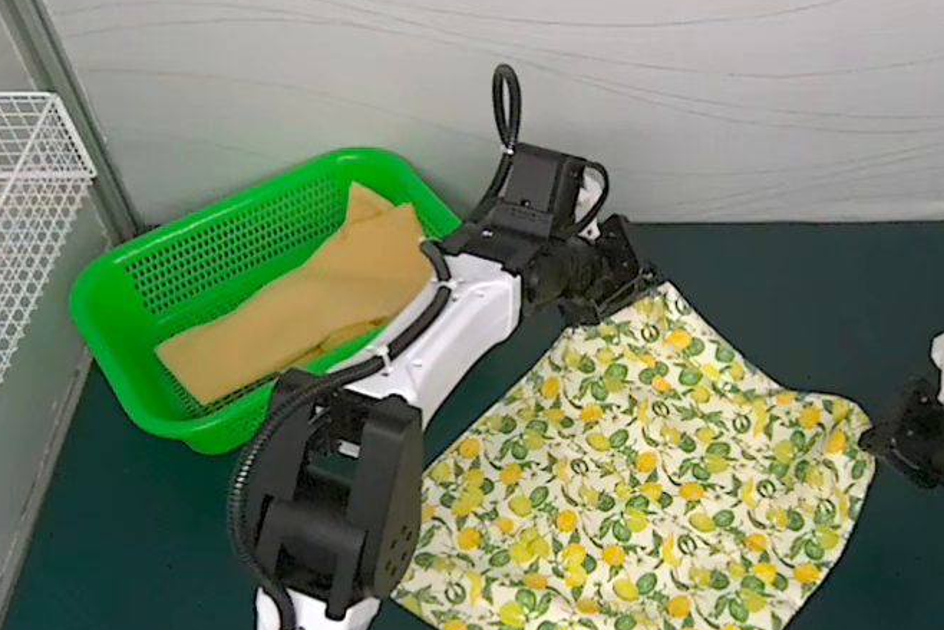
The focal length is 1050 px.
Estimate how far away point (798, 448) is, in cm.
100.8
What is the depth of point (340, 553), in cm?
62.1
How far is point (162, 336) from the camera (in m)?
1.12
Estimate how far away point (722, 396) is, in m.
1.04
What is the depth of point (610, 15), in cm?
106.8
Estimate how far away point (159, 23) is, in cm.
106.0
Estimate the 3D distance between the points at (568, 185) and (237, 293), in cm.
47.6
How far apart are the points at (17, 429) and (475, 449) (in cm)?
45.1
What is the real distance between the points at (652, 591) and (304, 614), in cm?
39.2
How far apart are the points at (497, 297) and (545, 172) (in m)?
0.14
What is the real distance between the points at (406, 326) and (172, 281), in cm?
54.5
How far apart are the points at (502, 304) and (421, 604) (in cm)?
32.2
